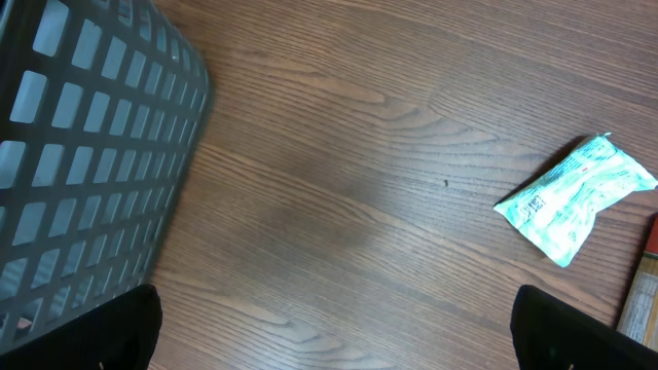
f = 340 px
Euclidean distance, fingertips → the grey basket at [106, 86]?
Right now, the grey basket at [106, 86] is 21cm from the gripper tips.
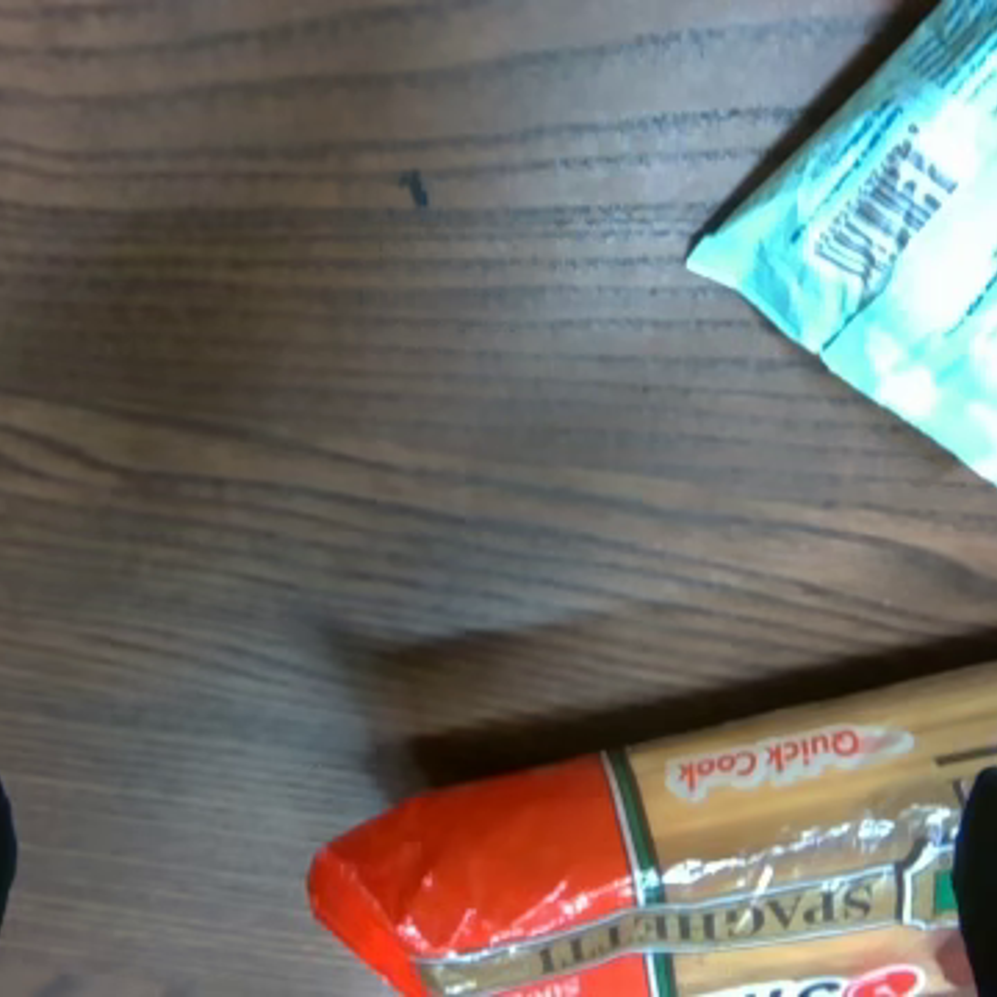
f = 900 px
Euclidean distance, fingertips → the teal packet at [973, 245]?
Right now, the teal packet at [973, 245] is 14cm from the gripper tips.
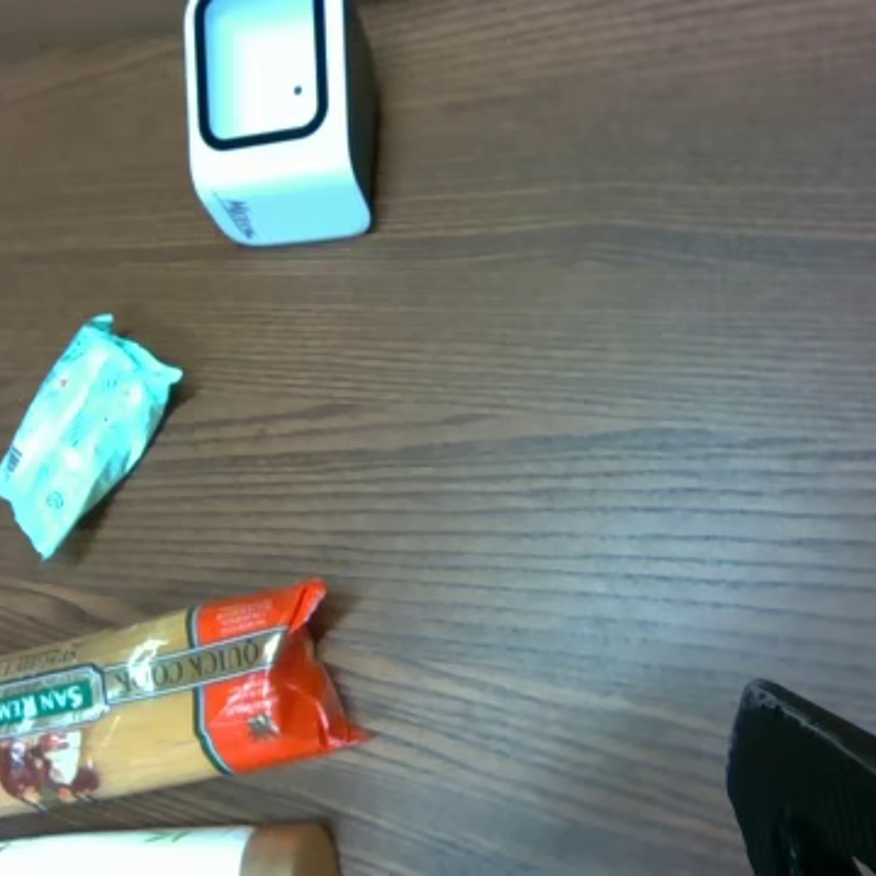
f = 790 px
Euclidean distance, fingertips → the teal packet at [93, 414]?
Right now, the teal packet at [93, 414] is 37cm from the gripper tips.
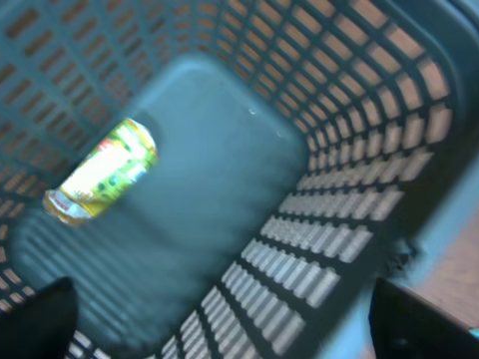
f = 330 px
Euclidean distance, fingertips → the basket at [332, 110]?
Right now, the basket at [332, 110] is 30cm from the gripper tips.
